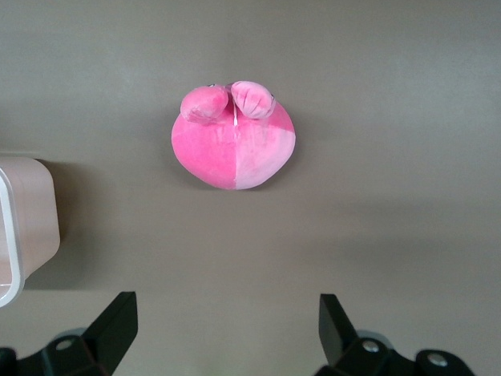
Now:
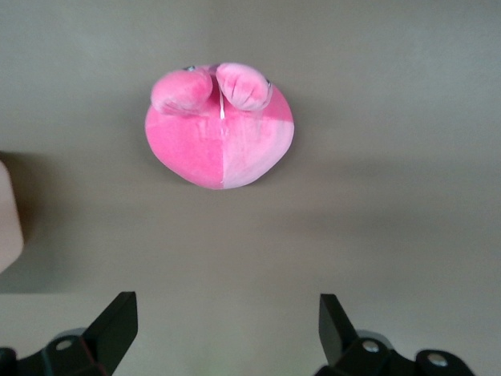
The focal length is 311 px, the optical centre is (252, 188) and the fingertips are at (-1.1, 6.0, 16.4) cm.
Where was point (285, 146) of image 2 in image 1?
[288, 152]
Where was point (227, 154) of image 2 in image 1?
[239, 155]
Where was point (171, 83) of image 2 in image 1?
[197, 95]
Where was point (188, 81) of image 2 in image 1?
[210, 93]
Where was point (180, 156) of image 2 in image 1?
[200, 158]
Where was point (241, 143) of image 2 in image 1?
[251, 145]
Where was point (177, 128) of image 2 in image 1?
[199, 134]
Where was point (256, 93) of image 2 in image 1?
[262, 102]
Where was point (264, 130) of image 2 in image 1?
[269, 136]
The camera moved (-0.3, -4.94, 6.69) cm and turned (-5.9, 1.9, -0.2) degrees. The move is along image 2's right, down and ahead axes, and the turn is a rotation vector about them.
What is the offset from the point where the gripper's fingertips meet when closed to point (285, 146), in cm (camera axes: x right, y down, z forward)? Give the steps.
In image 1: (288, 152)
Lens distortion: small
Corrected for the turn = (288, 152) rotated by (5.9, -1.9, 0.2) degrees = (278, 119)
Shift in y = 119 − 146 = -27 px
Pixels from centre = 119 − 188 = -69 px
Depth = (focal length × move down − pixels from centre × move ahead) / shift = (311 × (-4.94) − (-69) × 6.69) / (-27) = (-1536.34 − (-461.61)) / (-27) = -1074.73 / (-27) = 39.8 cm
Right of the camera = (x − centre x) × depth / focal length = (285 − 252) × 39.8 / 311 = 4.2 cm
Down from the camera = (y − centre y) × depth / focal length = (146 − 188) × 39.8 / 311 = -5.4 cm
From the fingertips = (right, down, depth) − fingertips = (4.2, -5.4, 39.8) − (-1.1, 6.0, 16.4) = (5.3, -11.4, 23.4) cm
Between the fingers? no
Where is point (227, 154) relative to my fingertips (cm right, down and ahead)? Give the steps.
In image 1: (239, 155)
Lens distortion: small
Corrected for the turn = (239, 155) rotated by (5.9, -1.9, 0.2) degrees = (229, 122)
Shift in y = 122 − 154 = -32 px
Pixels from centre = 122 − 188 = -66 px
Depth = (focal length × move down − pixels from centre × move ahead) / shift = (311 × (-4.94) − (-66) × 6.69) / (-32) = (-1536.34 − (-441.54)) / (-32) = -1094.8 / (-32) = 34.2 cm
Right of the camera = (x − centre x) × depth / focal length = (227 − 252) × 34.2 / 311 = -2.7 cm
Down from the camera = (y − centre y) × depth / focal length = (154 − 188) × 34.2 / 311 = -3.7 cm
From the fingertips = (right, down, depth) − fingertips = (-2.7, -3.7, 34.2) − (-1.1, 6.0, 16.4) = (-1.6, -9.7, 17.8) cm
Between the fingers? no
